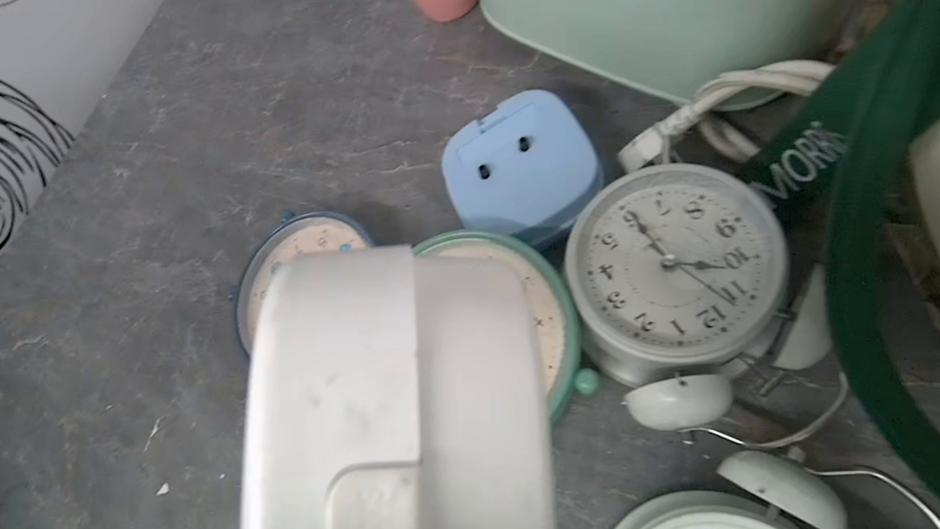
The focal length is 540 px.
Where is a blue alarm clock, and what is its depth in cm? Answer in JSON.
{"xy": [520, 160], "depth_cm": 34.5}
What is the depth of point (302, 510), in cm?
6.3
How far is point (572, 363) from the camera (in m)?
0.280
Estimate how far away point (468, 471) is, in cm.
6.6
